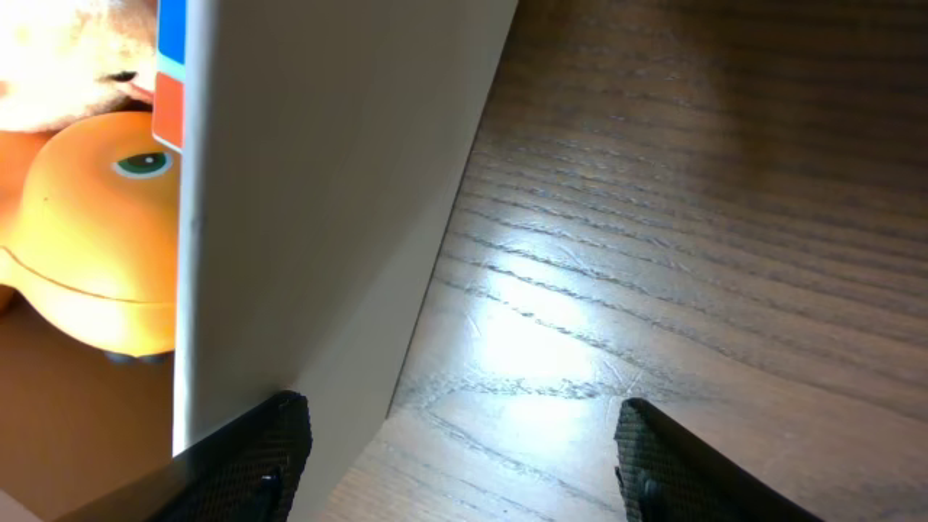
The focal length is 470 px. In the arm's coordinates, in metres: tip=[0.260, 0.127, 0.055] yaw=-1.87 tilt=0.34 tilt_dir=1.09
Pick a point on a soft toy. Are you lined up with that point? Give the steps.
Soft toy: at (89, 179)
Going straight down, the gripper lands at: (530, 294)
Error right in the image ≈ -0.094 m
Error up in the image ≈ 0.044 m
Image right, in the arm's axes = (cos(yaw), sin(yaw)) = (cos(-1.87), sin(-1.87)) = (-0.295, -0.956)
Image up, in the arm's axes = (-sin(yaw), cos(yaw)) = (0.956, -0.295)
Move = error right * image right + error up * image up = -0.094 * (-0.295, -0.956) + 0.044 * (0.956, -0.295) = (0.070, 0.077) m
New position = tip + move = (0.260, 0.127) + (0.070, 0.077) = (0.330, 0.204) m
Distance to move = sqrt(0.070^2 + 0.077^2) = 0.104 m
Lined up (within 0.02 m)? 0.104 >= 0.02, so no
